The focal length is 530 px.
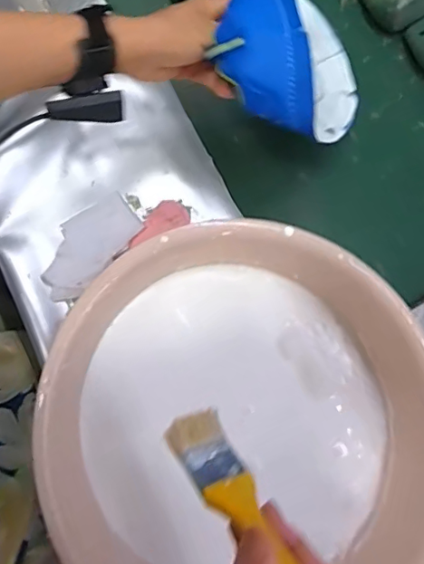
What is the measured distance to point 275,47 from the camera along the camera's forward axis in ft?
1.360

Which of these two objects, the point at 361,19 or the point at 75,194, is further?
the point at 361,19

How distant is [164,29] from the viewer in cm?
42.4

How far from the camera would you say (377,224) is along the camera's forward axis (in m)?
0.632

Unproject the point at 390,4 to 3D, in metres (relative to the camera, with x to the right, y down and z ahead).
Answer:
(0.221, -0.348, 0.641)

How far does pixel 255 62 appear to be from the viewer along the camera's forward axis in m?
0.422

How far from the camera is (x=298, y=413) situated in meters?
0.508

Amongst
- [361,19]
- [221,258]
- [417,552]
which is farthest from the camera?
[361,19]

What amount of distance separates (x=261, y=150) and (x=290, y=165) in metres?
0.037

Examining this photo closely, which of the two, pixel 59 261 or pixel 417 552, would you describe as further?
pixel 59 261

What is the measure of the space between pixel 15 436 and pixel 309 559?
1.066 ft

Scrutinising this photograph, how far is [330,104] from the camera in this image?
0.548 m

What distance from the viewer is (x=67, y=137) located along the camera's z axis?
0.541 meters

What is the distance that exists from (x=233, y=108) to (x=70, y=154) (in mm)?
205

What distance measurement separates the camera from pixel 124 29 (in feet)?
1.342

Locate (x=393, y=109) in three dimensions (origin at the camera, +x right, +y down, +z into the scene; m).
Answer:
(0.221, -0.218, 0.659)

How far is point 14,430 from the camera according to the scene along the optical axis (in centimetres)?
53.3

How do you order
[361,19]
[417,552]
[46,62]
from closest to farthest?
[46,62] < [417,552] < [361,19]

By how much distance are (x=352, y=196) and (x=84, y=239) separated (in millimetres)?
312

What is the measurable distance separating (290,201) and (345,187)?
0.219 ft

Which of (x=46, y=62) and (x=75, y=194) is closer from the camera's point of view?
(x=46, y=62)

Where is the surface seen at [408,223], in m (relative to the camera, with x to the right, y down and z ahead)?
(0.220, -0.075, 0.639)

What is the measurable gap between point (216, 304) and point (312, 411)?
12.1cm
